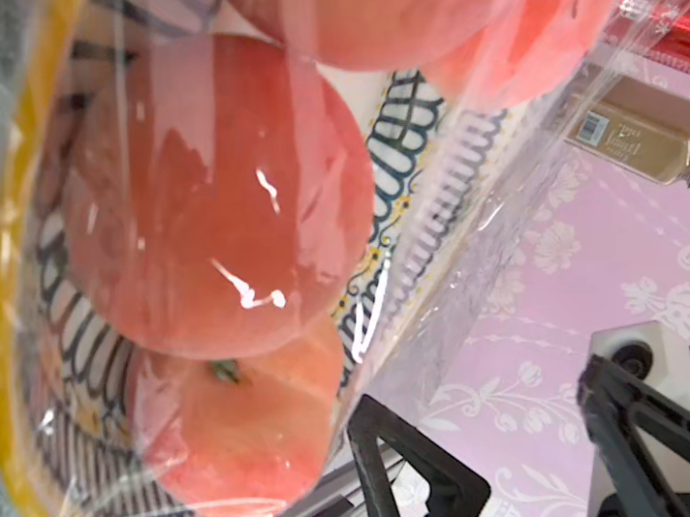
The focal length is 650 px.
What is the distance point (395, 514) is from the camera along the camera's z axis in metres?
0.26

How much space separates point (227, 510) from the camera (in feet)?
0.39

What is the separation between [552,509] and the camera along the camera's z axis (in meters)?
0.70

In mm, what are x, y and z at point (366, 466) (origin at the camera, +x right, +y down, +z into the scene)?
(6, 74, 255)

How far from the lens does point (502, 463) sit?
28.46 inches

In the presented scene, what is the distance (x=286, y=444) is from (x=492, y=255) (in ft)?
1.52

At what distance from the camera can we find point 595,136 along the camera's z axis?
0.48m

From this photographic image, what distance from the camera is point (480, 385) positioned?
28.93 inches

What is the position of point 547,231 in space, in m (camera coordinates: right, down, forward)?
(0.203, -0.027, 0.727)

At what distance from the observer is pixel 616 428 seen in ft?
0.60

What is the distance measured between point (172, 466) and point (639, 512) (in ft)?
0.42

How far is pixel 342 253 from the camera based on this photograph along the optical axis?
0.309ft

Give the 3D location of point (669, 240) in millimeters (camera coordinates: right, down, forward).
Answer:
(305, -18, 694)

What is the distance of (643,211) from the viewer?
2.307 feet
